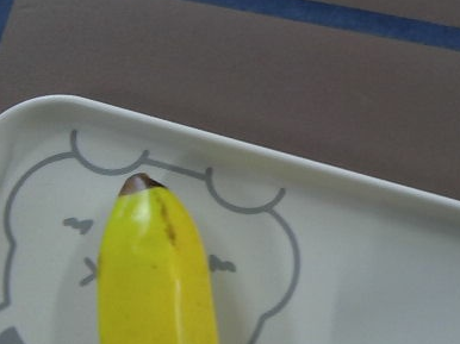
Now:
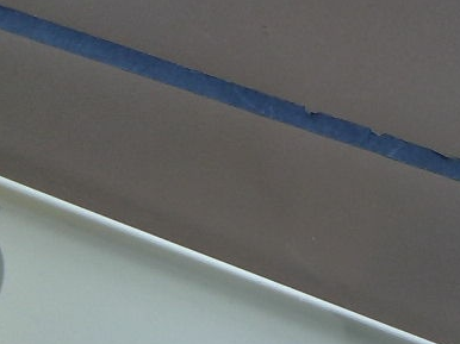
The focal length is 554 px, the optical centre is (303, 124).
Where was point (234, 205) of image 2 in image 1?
out of view
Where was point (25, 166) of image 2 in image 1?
[299, 145]
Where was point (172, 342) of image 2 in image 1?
out of view
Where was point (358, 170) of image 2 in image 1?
out of view
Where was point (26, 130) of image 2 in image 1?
[294, 109]
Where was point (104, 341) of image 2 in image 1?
[413, 317]
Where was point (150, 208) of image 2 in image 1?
[432, 176]
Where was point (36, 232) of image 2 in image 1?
[324, 211]
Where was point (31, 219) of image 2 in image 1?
[317, 198]
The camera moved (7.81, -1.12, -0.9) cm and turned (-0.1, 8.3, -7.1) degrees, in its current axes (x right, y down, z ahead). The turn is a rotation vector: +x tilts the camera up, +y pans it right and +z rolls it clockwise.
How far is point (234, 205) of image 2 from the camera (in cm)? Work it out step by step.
Same point in image 1: out of view, so can't triangulate
Depth ~ 23.2 cm
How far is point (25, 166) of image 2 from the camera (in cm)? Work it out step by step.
Same point in image 1: (299, 145)
Lens distortion: small
Corrected for the turn = (299, 145) rotated by (0.1, -8.3, 7.1) degrees = (216, 139)
Shift in x = 216 - 25 = 191 px
Pixels from centre = 216 - 303 = -87 px
Depth = (focal length * move right - pixels from centre * move ahead) / shift = (554 * 7.81 - (-87) * (-0.9)) / 191 = (4326.74 - 78.3) / 191 = 4248.44 / 191 = 22.2 cm
